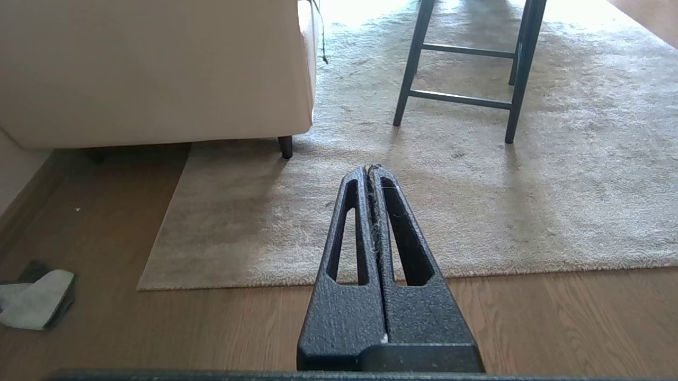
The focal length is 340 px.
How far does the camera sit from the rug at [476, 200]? 96.8 centimeters
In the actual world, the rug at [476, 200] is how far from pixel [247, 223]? 65.2 centimeters
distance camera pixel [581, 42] 153.0 centimeters
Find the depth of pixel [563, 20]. 168.1 centimeters
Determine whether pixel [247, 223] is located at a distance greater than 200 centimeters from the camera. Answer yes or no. no
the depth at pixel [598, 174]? 101.2 centimeters
